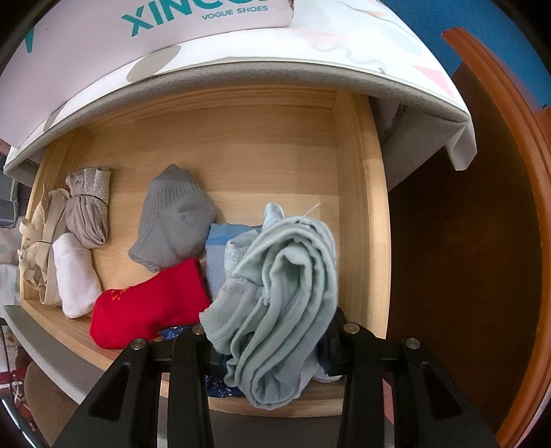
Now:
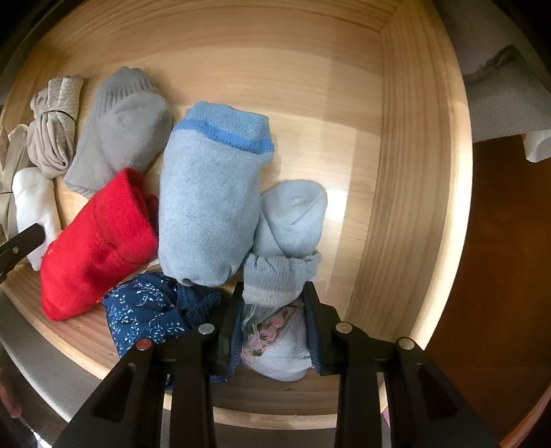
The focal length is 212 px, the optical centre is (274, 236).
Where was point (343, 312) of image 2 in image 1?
hidden
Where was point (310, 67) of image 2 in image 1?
[281, 152]
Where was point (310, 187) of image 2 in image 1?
hidden
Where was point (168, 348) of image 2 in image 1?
on the gripper
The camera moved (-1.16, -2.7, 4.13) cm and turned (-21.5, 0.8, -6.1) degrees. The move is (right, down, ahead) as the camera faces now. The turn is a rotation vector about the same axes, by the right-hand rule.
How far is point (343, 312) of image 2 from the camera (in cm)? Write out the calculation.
Same point in image 1: hidden, so can't triangulate
Depth by eye ≈ 17.1 cm
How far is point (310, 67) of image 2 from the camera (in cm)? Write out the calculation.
Same point in image 1: (281, 152)
Lens distortion: too large to triangulate
Depth by eye ≈ 13.7 cm
